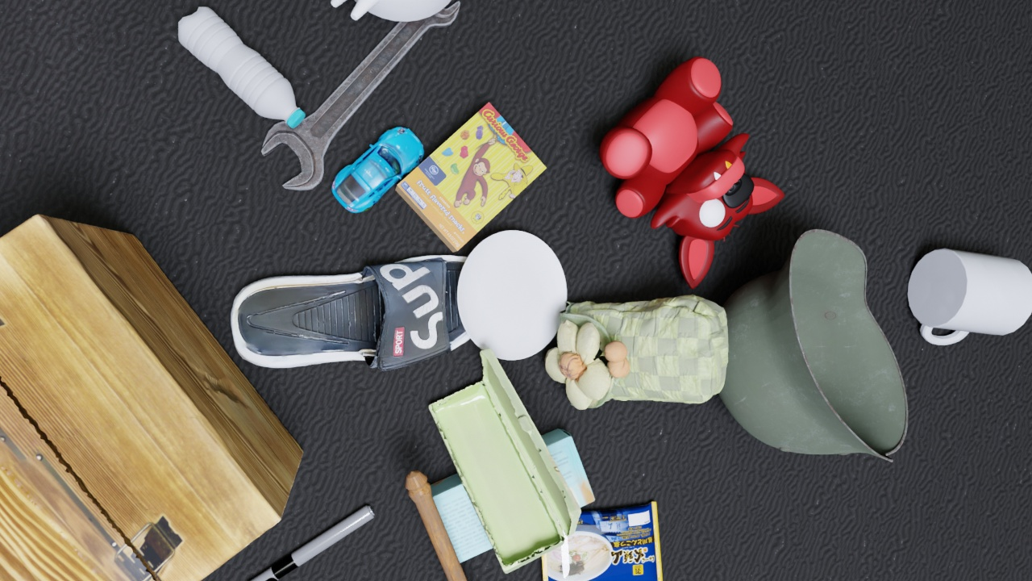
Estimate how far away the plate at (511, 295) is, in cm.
77.4
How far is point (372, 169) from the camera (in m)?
0.734
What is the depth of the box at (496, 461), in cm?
71.0
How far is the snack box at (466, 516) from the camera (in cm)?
77.1
